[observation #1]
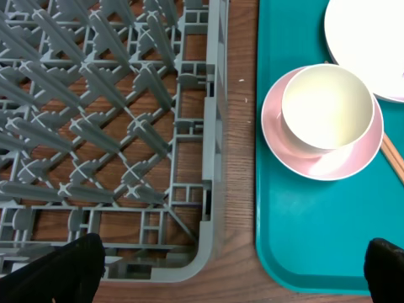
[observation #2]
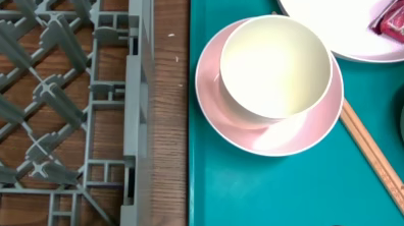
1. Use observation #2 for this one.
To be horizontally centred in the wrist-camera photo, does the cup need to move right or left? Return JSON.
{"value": "left"}
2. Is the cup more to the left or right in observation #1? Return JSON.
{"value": "right"}
